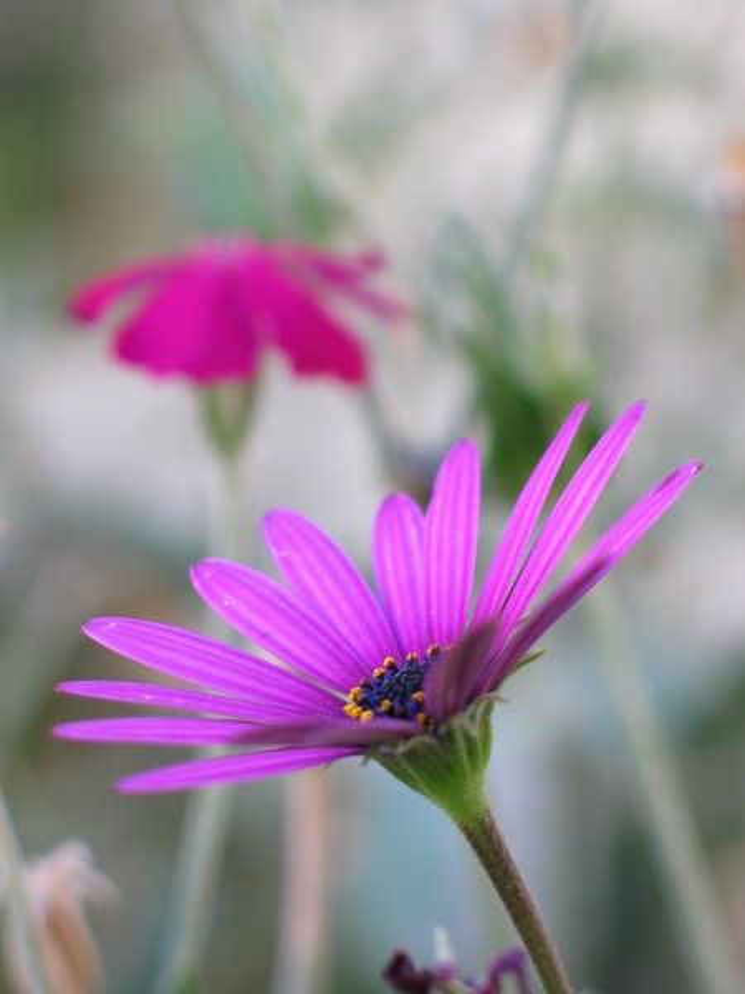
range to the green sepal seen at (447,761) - 18.4 cm.
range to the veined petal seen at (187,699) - 18.6 cm.
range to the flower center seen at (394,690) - 21.0 cm.
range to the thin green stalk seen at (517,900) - 17.7 cm.
